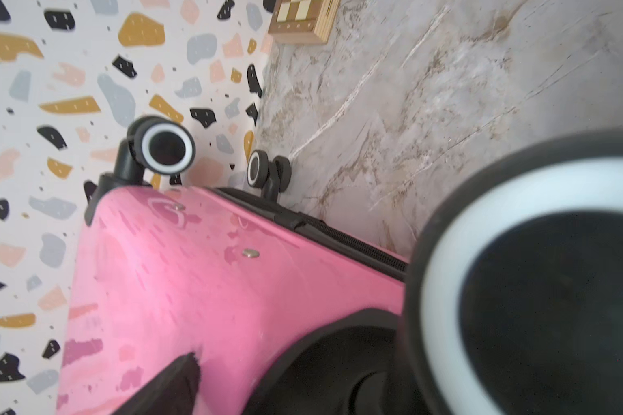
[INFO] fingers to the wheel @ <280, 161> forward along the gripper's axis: 331 millimeters
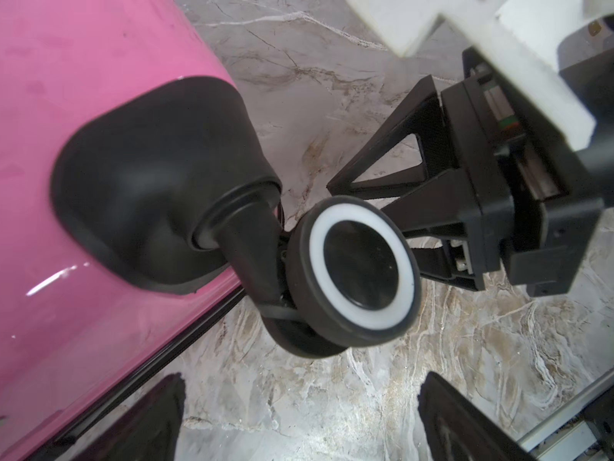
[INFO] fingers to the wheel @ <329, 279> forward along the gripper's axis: 9 millimeters
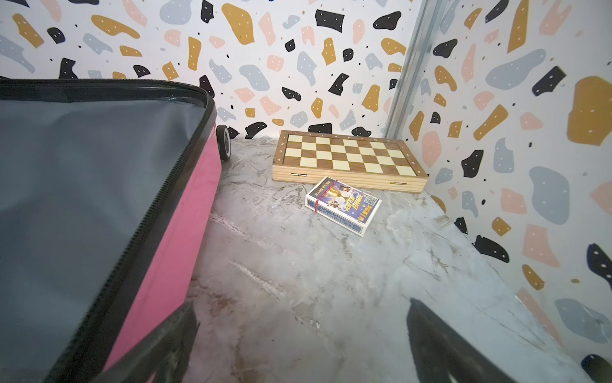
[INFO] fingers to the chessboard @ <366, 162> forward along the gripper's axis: 266 millimeters
